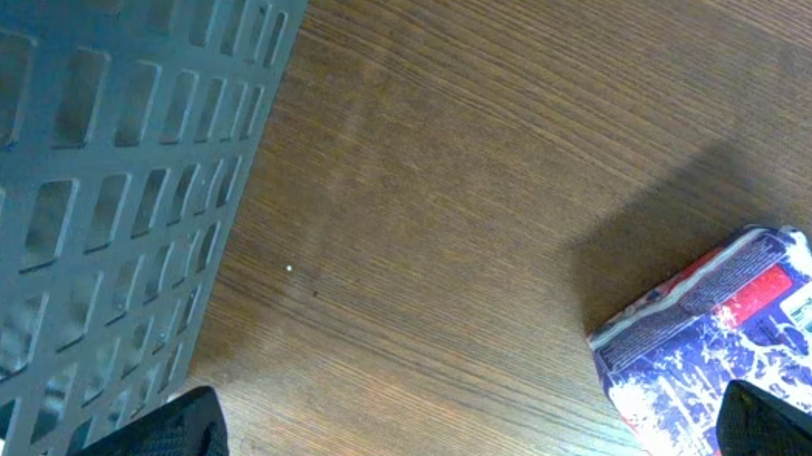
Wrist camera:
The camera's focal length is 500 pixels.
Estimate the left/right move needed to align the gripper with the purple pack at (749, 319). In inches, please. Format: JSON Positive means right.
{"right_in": 5.2}

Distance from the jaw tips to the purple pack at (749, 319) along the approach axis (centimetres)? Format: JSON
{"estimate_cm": 12.9}

